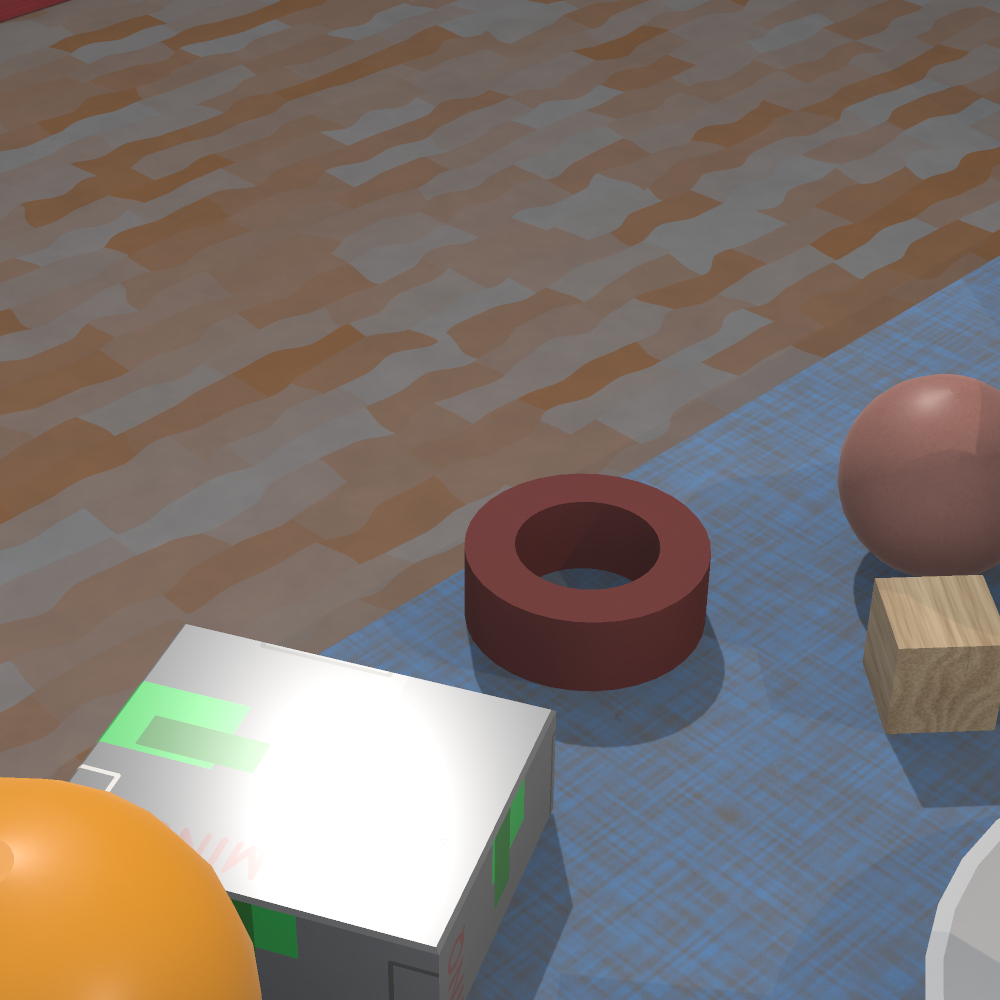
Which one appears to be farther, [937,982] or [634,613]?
[634,613]

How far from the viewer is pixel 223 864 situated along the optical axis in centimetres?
36.4

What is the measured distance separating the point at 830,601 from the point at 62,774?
1208 mm

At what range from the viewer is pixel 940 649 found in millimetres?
420

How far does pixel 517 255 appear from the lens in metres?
2.255

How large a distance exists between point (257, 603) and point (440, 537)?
0.594 feet

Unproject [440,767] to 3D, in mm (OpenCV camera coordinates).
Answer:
(-11, 50, 384)

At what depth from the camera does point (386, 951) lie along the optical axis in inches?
13.87

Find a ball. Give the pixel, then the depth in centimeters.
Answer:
(926,476), 44.7 centimeters

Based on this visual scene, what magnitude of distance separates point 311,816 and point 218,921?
0.060 metres

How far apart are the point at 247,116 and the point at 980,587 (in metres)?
2.189

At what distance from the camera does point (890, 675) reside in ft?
1.401

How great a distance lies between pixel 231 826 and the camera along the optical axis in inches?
14.61

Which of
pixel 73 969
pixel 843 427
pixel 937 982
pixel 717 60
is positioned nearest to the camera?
pixel 73 969

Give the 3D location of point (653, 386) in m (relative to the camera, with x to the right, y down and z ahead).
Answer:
(0.152, -0.112, 2.044)

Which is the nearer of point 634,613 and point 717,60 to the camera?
point 634,613

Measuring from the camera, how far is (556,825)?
41.1 cm

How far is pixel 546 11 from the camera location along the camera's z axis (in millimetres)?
2803
